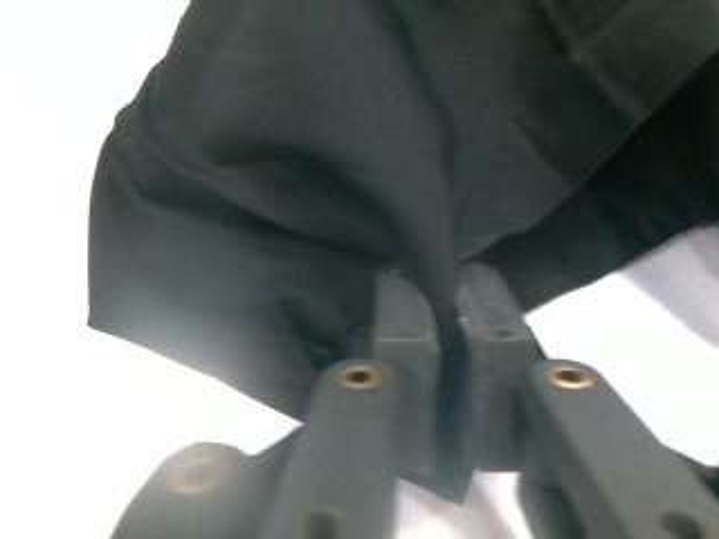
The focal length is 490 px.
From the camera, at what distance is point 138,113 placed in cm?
16.1

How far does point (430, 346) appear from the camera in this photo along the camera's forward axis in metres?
0.076

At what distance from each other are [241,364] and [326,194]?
0.157 feet

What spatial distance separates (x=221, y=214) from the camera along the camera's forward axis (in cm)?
13.0

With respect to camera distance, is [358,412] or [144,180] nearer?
[358,412]

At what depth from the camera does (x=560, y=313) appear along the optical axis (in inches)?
5.81

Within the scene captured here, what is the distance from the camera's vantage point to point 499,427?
7.8 cm

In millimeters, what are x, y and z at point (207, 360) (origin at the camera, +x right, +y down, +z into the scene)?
(-39, 23, 128)

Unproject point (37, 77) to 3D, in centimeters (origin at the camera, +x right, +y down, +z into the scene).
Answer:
(-13.3, -8.0, 20.9)

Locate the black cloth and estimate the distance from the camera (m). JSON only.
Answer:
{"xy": [308, 169], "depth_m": 0.121}

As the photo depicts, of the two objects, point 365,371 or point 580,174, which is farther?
point 580,174

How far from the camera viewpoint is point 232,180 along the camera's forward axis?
0.128 meters

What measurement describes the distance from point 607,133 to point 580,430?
0.359 ft

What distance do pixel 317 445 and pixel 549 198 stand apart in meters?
0.111

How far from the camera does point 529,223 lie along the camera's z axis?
5.52 inches

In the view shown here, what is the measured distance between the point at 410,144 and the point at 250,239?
4.7 cm

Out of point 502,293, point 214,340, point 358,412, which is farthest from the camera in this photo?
point 214,340

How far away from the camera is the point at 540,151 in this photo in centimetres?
14.4
